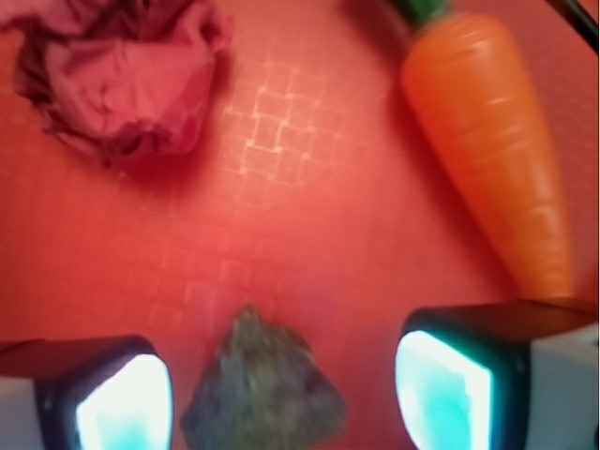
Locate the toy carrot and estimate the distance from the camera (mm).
(491, 141), 71mm
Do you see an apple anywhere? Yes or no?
no
